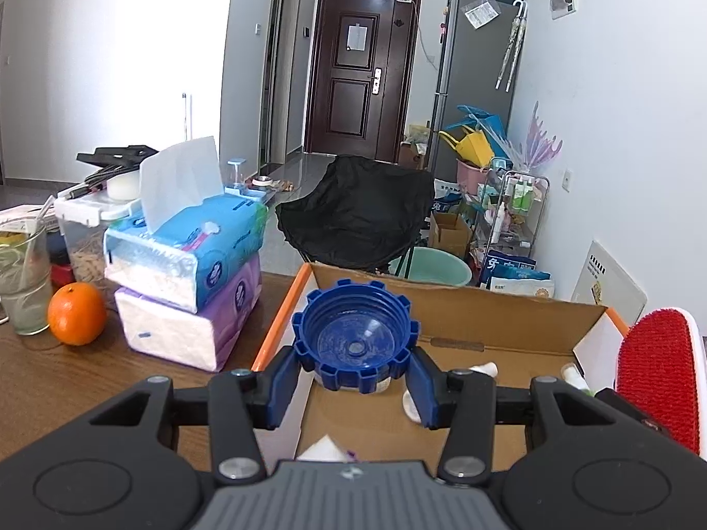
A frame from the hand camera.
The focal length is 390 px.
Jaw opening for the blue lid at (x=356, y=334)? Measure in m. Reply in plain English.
In reality, the blue lid at (x=356, y=334) is 0.047 m wide.
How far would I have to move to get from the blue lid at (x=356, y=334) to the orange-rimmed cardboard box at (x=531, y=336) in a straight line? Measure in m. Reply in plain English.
The direct distance between the blue lid at (x=356, y=334) and the orange-rimmed cardboard box at (x=531, y=336) works out to 0.290 m.
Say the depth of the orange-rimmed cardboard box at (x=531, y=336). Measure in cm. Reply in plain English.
The depth of the orange-rimmed cardboard box at (x=531, y=336) is 37.7 cm.
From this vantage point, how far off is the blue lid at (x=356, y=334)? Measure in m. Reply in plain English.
The blue lid at (x=356, y=334) appears at a camera distance of 0.163 m.
